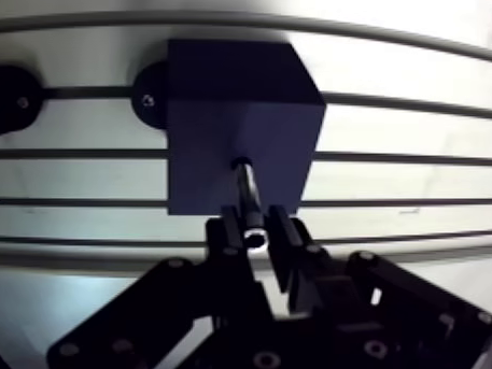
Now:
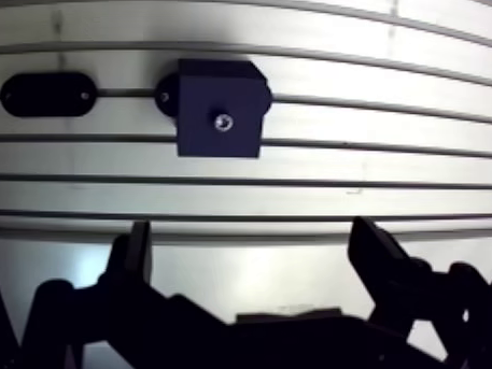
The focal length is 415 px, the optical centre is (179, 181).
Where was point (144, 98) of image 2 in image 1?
[116, 98]
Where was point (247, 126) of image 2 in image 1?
[281, 172]
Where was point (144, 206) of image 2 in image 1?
[129, 231]
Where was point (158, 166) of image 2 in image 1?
[145, 186]
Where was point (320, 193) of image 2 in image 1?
[365, 213]
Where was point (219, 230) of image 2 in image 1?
hidden
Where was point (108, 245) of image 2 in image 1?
[83, 277]
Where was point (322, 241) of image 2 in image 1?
hidden
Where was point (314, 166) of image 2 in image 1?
[364, 183]
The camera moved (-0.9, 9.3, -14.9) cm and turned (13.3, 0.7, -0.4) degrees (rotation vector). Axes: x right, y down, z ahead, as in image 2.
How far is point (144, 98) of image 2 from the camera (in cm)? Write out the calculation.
Same point in image 1: (116, 98)
Lens distortion: small
With the camera's turn undone = (116, 98) rotated by (-13.3, -0.7, 0.4) degrees = (112, 195)
Shift in y = 195 − 98 = 97 px
Pixels from centre = 195 − 181 = 14 px
Depth = (focal length × move down − pixels from centre × move ahead) ÷ shift = (415 × 9.3 − 14 × (-14.9)) ÷ 97 = (3859.5 − (-208.6)) ÷ 97 = 4068.1 ÷ 97 = 41.9 cm
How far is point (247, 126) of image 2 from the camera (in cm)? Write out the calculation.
Same point in image 1: (281, 172)
Lens distortion: small
With the camera's turn undone = (281, 172) rotated by (-13.3, -0.7, 0.4) degrees = (278, 270)
Shift in y = 270 − 126 = 144 px
Pixels from centre = 270 − 181 = 89 px
Depth = (focal length × move down − pixels from centre × move ahead) ÷ shift = (415 × 9.3 − 89 × (-14.9)) ÷ 144 = (3859.5 − (-1326.1)) ÷ 144 = 5185.6 ÷ 144 = 36.0 cm
